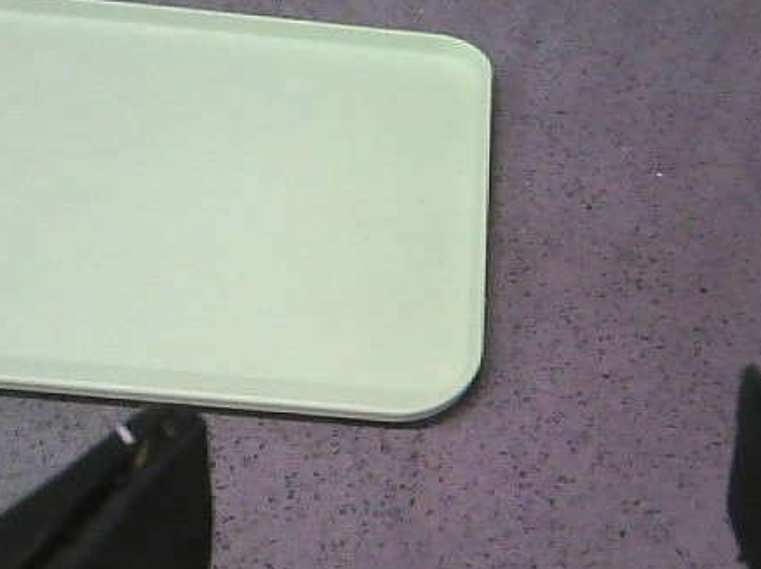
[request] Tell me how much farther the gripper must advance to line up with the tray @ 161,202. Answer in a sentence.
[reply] The forward distance from the fingertips along the tool axis to the tray @ 161,202 is 283 millimetres.
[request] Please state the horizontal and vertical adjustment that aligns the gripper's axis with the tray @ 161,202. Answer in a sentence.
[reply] To center the tray @ 161,202 on the tool axis, the gripper moves 140 millimetres to the left and 61 millimetres down.
